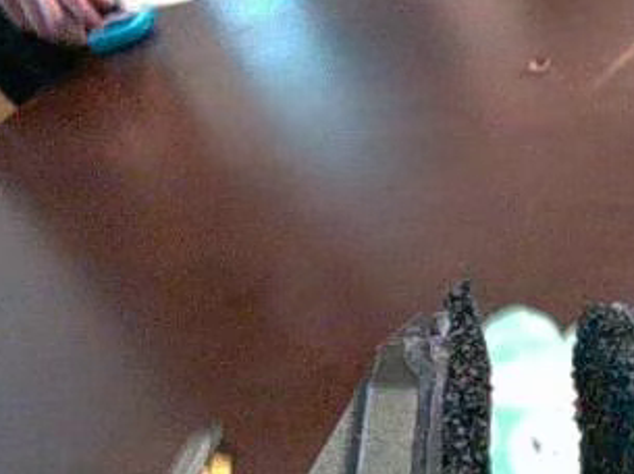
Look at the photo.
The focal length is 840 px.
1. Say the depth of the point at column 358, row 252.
16.2 inches
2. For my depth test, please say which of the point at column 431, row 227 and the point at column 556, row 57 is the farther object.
the point at column 556, row 57
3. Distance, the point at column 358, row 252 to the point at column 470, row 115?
5.0 inches
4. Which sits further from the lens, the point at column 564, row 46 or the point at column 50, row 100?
the point at column 50, row 100
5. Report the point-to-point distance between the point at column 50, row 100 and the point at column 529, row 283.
29.8 inches
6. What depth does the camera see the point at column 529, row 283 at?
12.9 inches
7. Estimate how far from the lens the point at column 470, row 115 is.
19.1 inches
